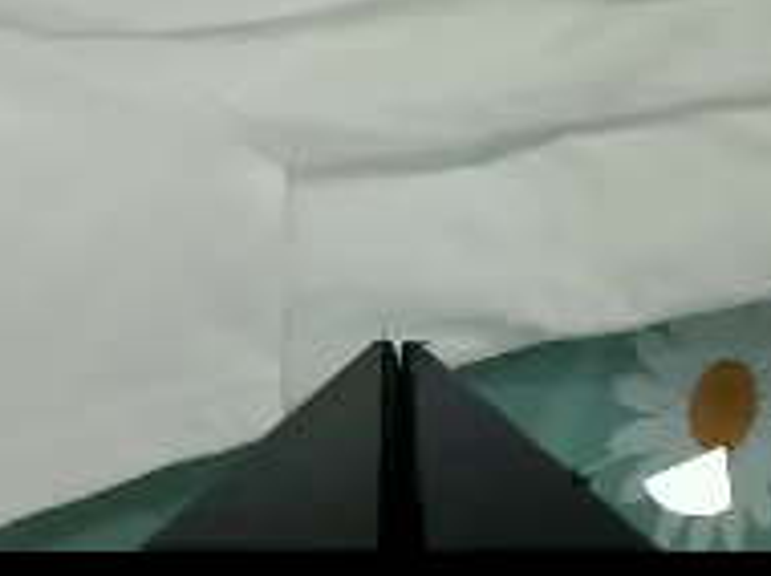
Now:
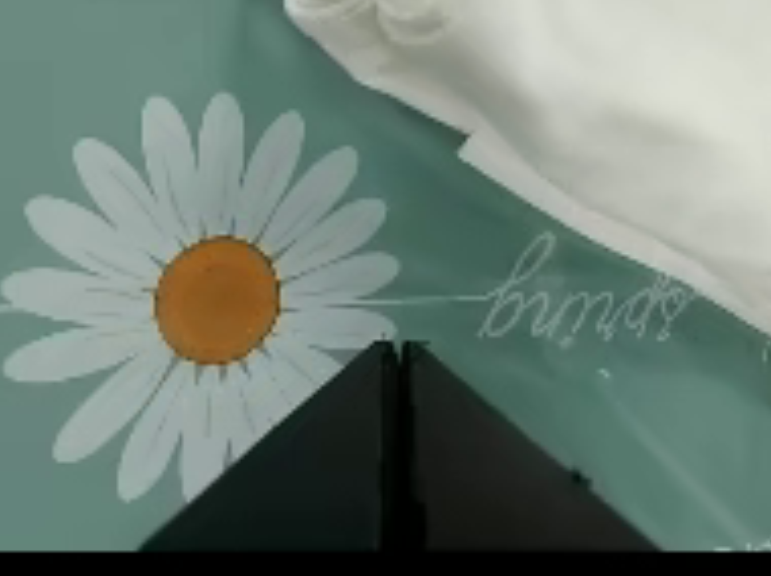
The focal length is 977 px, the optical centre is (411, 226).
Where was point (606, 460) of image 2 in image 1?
out of view
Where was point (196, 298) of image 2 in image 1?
out of view
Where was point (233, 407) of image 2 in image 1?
out of view
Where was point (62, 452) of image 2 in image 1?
out of view
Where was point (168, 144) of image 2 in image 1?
out of view
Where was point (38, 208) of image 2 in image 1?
out of view
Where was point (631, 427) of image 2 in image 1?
out of view
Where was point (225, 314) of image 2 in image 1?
out of view
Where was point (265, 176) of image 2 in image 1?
out of view
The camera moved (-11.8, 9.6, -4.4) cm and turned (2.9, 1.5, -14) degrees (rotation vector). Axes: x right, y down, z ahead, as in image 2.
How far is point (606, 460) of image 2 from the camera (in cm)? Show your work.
Match in image 1: out of view, so can't triangulate
Estimated depth ≈ 37.5 cm
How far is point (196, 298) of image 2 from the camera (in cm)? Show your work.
Match in image 1: out of view, so can't triangulate
Estimated depth ≈ 28.3 cm
